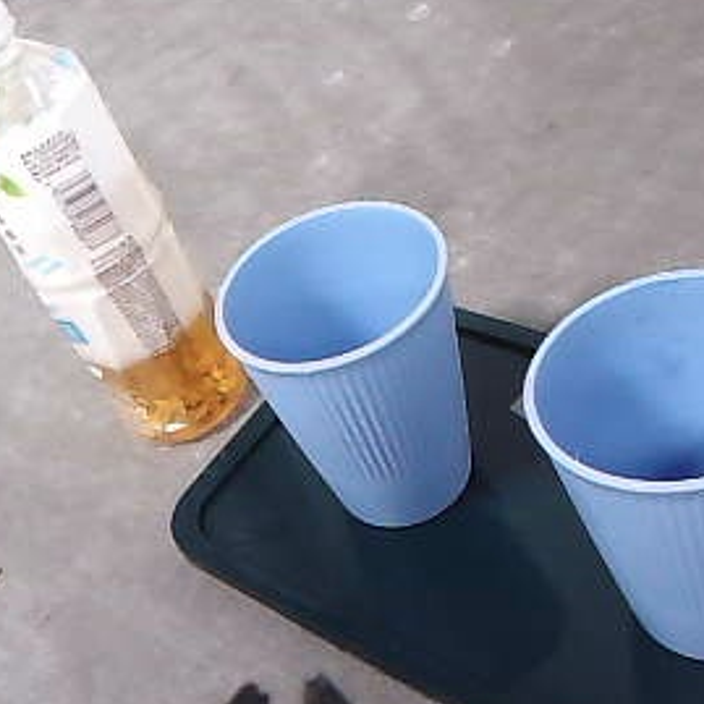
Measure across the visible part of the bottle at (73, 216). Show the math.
True size ≈ 6.0 cm
Opposite edges: (13, 253), (143, 175)
Apparent size = √((143 − 13)² + (253 − 175)²) = 152 px
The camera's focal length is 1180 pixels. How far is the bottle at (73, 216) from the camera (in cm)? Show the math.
Depth = focal length × true size / apparent size = 1180 × 6.0 / 152 = 46.6 cm
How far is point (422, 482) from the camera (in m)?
0.446
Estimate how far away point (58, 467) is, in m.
0.564
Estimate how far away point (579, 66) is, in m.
0.624
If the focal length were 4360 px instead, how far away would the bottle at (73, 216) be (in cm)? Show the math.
Depth = focal length × true size / apparent size = 4360 × 6.0 / 152 = 172.1 cm
